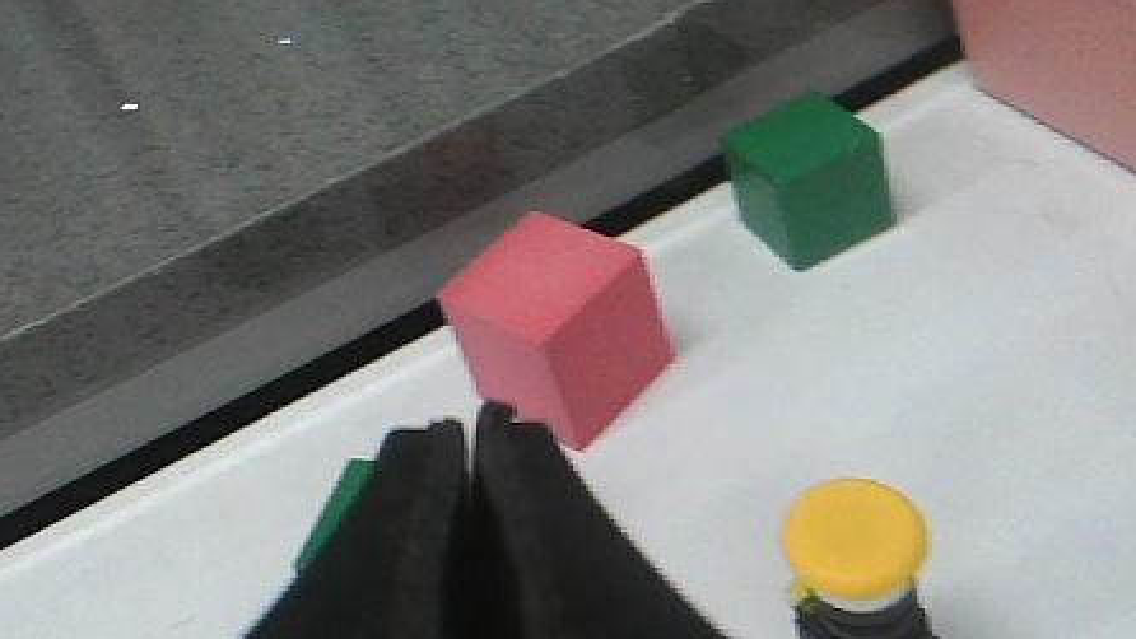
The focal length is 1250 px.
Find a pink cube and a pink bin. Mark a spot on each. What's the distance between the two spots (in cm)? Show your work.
Pink cube: at (556, 314), depth: about 46.4 cm
Pink bin: at (1093, 1), depth: about 47.5 cm
Offset in the image plane: about 23.3 cm
Depth offset = 47.5 - 46.4 = 1.1 cm
Distance = sqrt(offset in the image plane^2 + depth offset^2) = sqrt(23.3^2 + 1.1^2) = 23.3 cm
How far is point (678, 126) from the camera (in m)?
0.56
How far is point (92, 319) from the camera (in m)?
0.50
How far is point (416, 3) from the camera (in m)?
0.62
